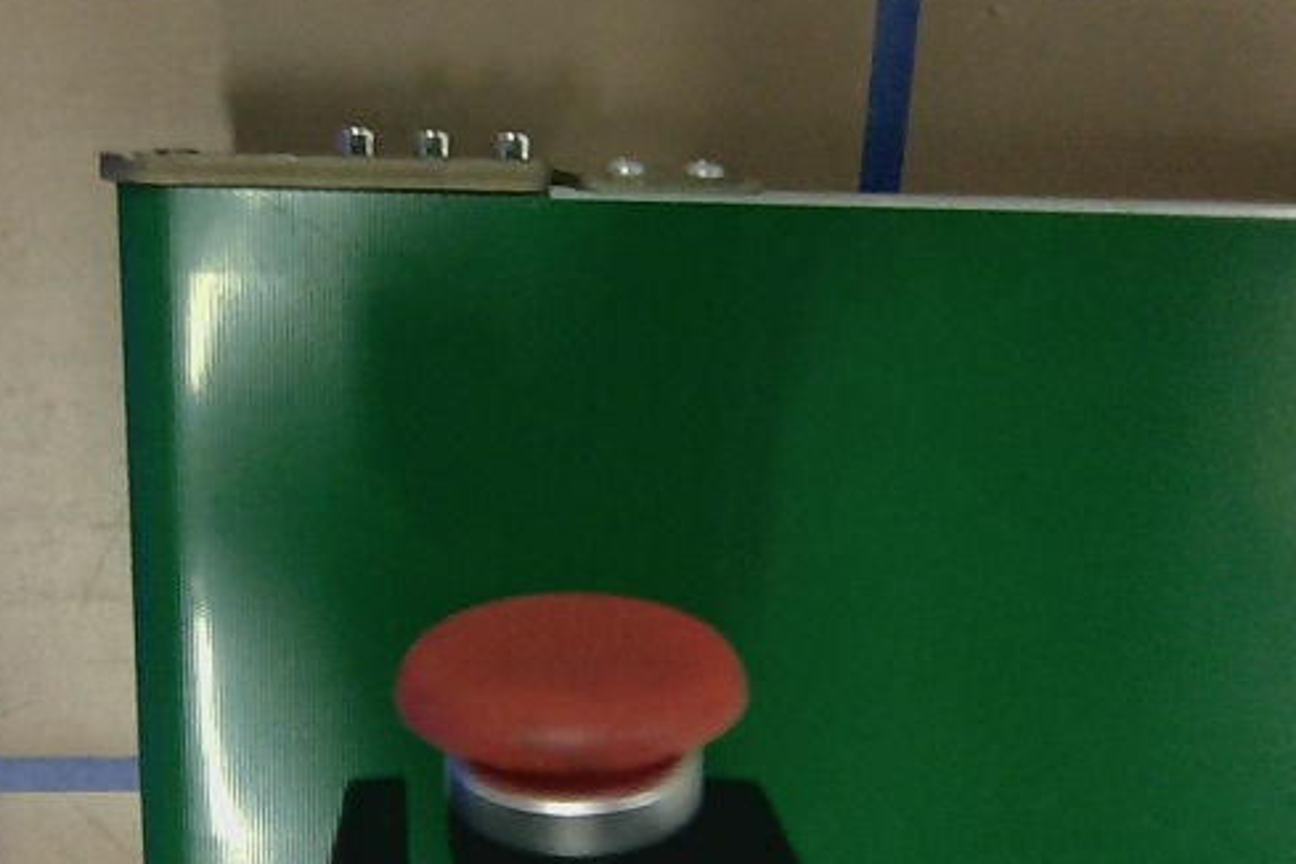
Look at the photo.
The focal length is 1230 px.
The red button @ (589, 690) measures 1.7 in across.
